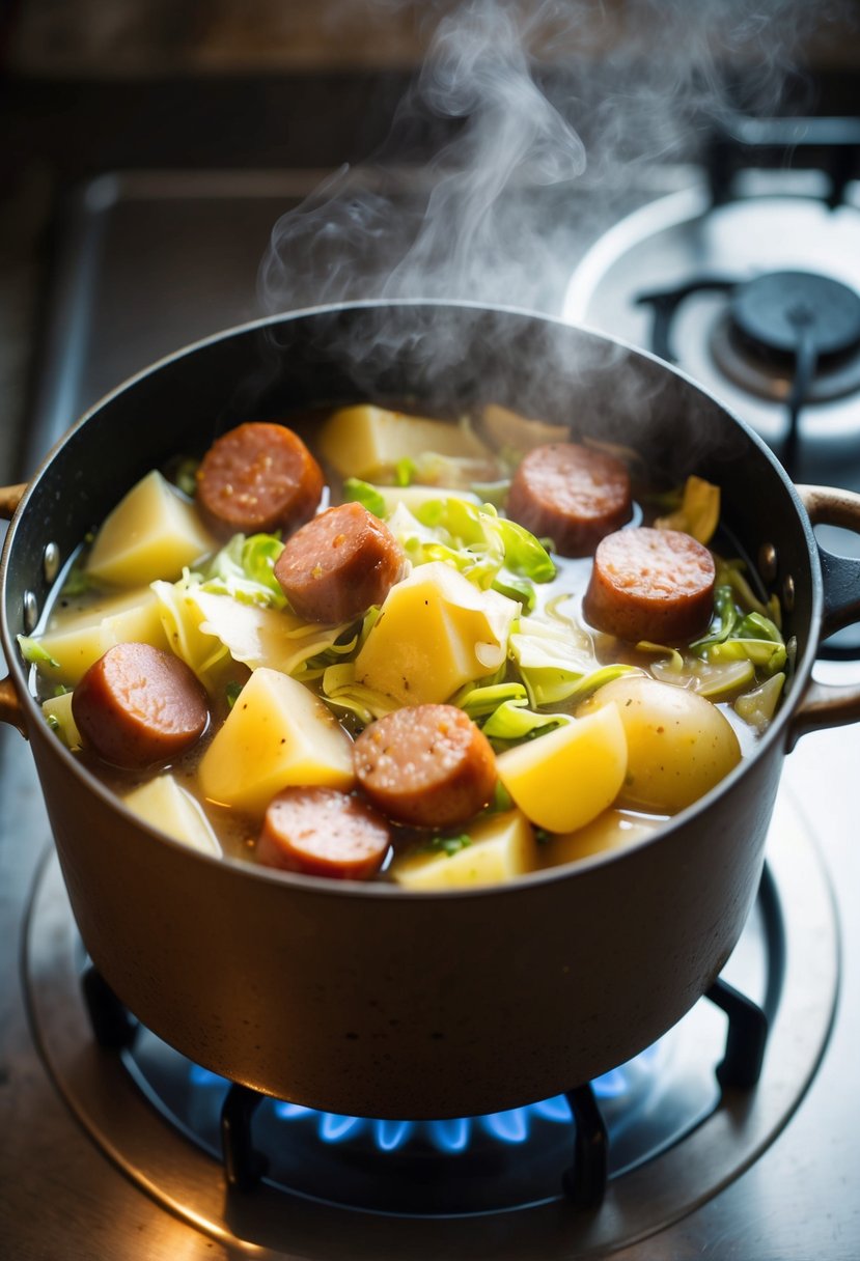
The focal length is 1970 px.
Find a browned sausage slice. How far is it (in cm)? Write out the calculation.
Position in the image: (425, 765)
Opposite edges: (353, 751), (495, 781)
Span in pixels = sqrt((495 - 353)^2 + (781 - 751)^2) = 145 px
Physical span ≈ 3.6 cm
Depth = focal length * physical span / span in pixels = 1970 * 3.6 / 145 = 48.9 cm
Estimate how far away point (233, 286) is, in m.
0.802
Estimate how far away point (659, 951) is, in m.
0.474
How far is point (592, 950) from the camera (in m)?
0.457
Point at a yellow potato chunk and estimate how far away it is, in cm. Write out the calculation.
Position in the image: (388, 440)
Opposite edges: (320, 440), (479, 440)
Span in pixels = 479 - 320 = 159 px
Physical span ≈ 5.0 cm
Depth = focal length * physical span / span in pixels = 1970 * 5.0 / 159 = 61.9 cm
